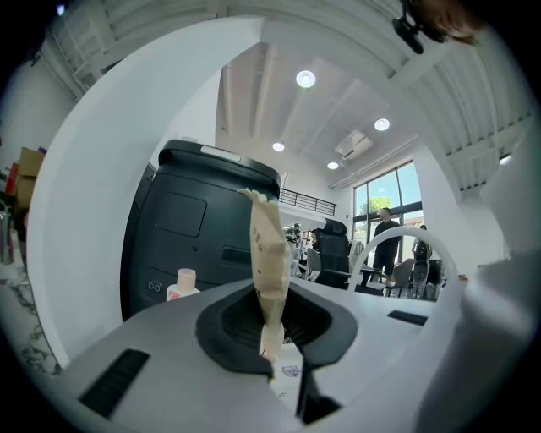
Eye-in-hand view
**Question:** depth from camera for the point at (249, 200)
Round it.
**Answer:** That's 44 centimetres.

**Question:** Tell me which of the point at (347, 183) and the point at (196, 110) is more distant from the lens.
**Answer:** The point at (347, 183).

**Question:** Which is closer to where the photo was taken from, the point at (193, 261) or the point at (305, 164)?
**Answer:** The point at (193, 261), I think.

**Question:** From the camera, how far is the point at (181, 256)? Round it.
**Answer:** Around 34 centimetres.

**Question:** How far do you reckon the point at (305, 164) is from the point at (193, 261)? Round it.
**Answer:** About 688 centimetres.

